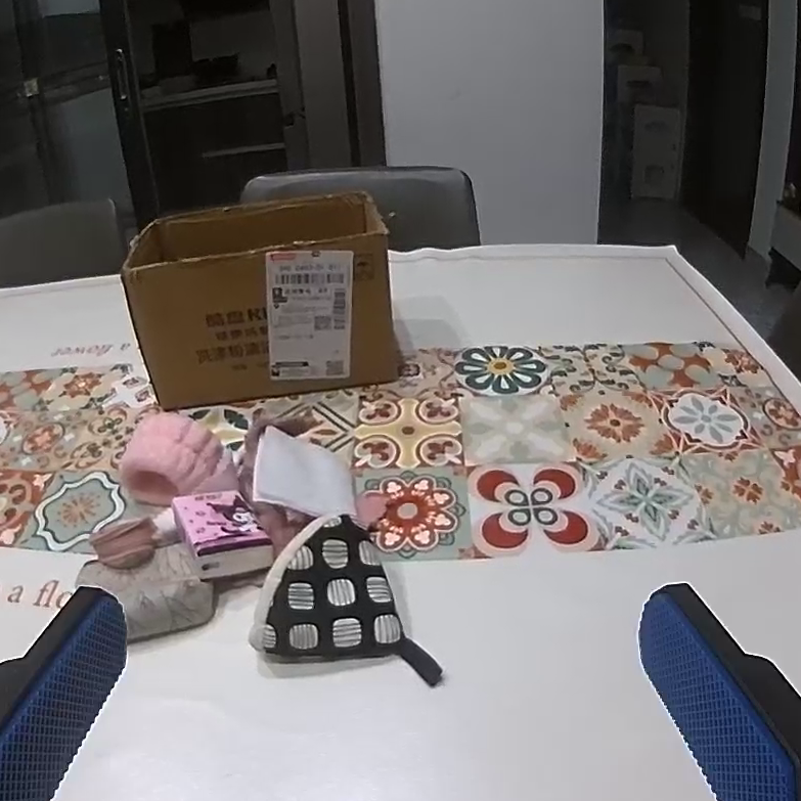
how wide the cardboard box at (216, 285) is?
(A) 22.8 centimeters (B) 10.9 centimeters
Answer:
A
Find the distance between the cardboard box at (216, 285) and the black-and-white patterned mitt at (329, 598).
(A) 41.5 centimeters (B) 29.3 centimeters
Answer:
B
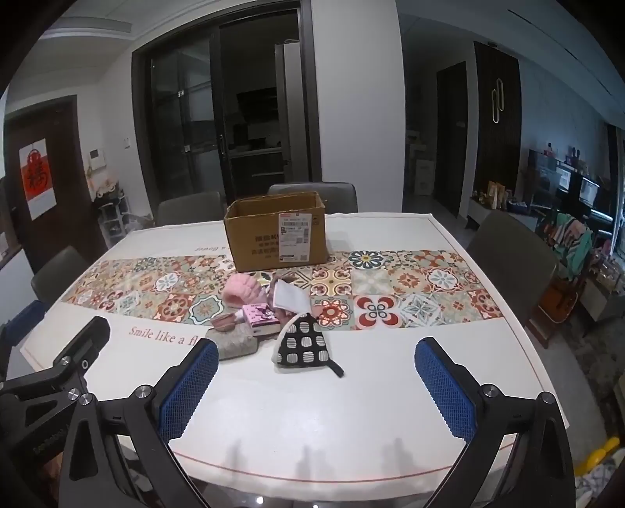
Find the distance between the cardboard box at (278, 230) and the black-and-white patterned mitt at (300, 342).
(A) 5.7 centimeters (B) 27.8 centimeters (C) 9.7 centimeters (D) 16.5 centimeters
Answer:
B
